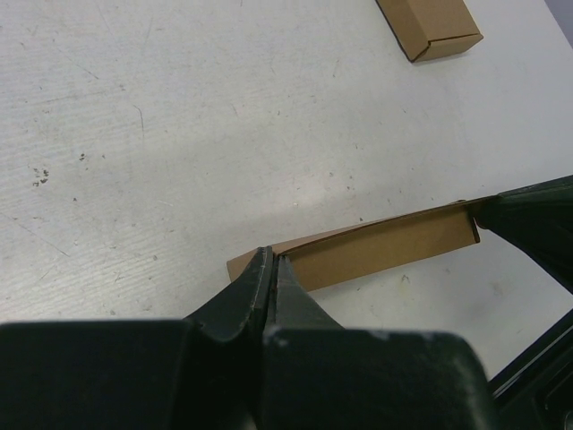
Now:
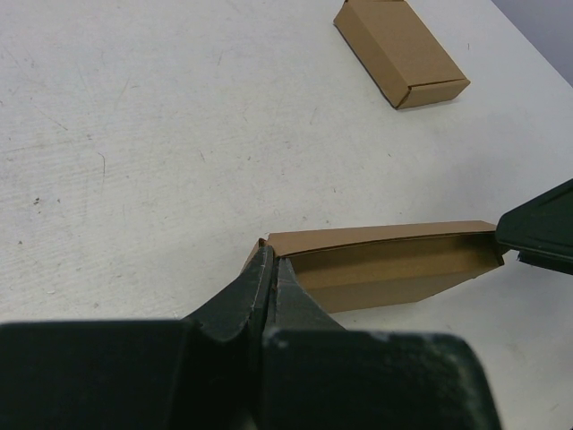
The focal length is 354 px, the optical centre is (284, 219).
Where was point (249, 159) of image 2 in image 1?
[279, 113]
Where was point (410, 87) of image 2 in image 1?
[430, 42]
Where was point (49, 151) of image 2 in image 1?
[84, 103]
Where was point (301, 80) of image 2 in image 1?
[323, 26]
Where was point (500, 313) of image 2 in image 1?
[487, 258]
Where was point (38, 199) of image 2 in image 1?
[83, 155]
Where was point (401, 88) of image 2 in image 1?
[421, 42]
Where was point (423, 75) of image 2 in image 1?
[442, 29]
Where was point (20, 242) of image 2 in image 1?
[74, 199]
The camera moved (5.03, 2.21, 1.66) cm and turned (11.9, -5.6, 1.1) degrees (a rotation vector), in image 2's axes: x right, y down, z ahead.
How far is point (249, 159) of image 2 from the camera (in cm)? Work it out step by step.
Same point in image 1: (279, 113)
Lens distortion: small
Without the rotation = (279, 113) rotated by (-11.9, 5.6, -1.1) degrees = (312, 189)
Disparity in x = 312 - 249 = 63 px
Pixels from centre = 312 - 284 = 28 px
Depth = (focal length × move right - pixels from centre × move ahead) / disparity = (354 × 5.03 - 28 × 1.66) / 63 = (1780.62 - 46.48) / 63 = 1734.14 / 63 = 27.5 cm
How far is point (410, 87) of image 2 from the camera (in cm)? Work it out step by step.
Same point in image 1: (430, 42)
Lens distortion: small
Without the rotation = (430, 42) rotated by (-11.9, 5.6, -1.1) degrees = (456, 118)
Disparity in x = 456 - 410 = 46 px
Pixels from centre = 456 - 284 = 172 px
Depth = (focal length × move right - pixels from centre × move ahead) / disparity = (354 × 5.03 - 172 × 1.66) / 46 = (1780.62 - 285.52) / 46 = 1495.1 / 46 = 32.5 cm
